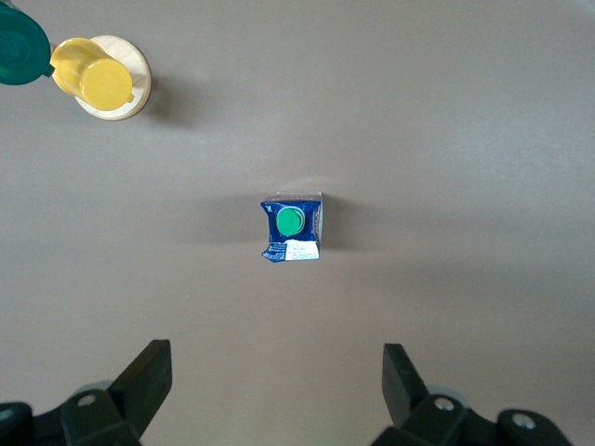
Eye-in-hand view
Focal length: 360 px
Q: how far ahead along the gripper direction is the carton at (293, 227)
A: around 24.5 centimeters
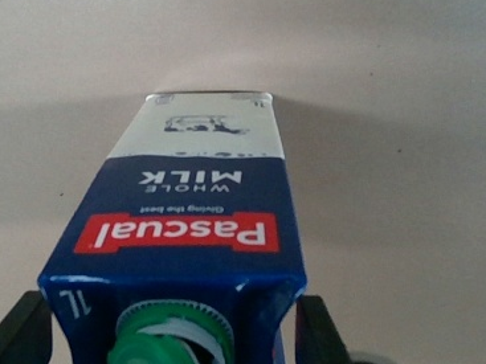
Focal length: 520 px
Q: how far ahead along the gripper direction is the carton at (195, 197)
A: around 0.8 centimeters
